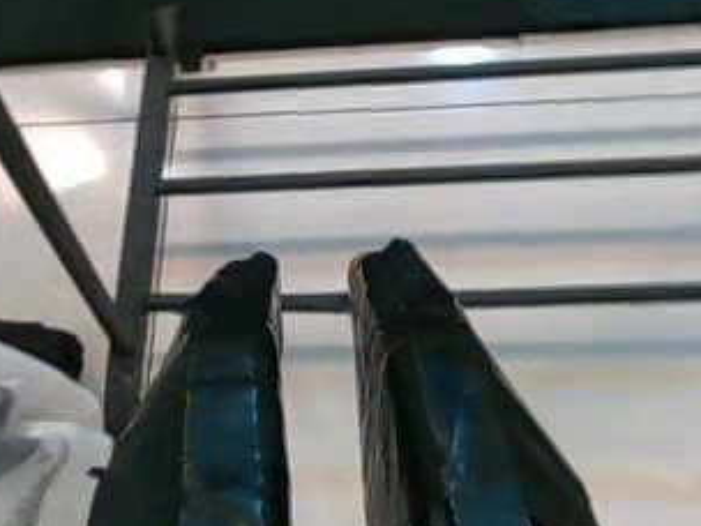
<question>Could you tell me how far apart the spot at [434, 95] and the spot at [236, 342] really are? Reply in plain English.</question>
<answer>Roughly 89.1 centimeters.</answer>
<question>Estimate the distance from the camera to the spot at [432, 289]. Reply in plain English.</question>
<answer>9.0 centimeters, roughly.</answer>
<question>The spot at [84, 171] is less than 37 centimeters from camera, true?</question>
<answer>no</answer>
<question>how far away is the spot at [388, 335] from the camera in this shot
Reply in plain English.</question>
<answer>Roughly 8.1 centimeters from the viewpoint.</answer>
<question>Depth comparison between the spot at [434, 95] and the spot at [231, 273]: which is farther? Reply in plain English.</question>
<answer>The spot at [434, 95], I'd say.</answer>
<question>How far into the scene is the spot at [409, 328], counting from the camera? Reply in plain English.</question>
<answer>8.2 centimeters or so.</answer>
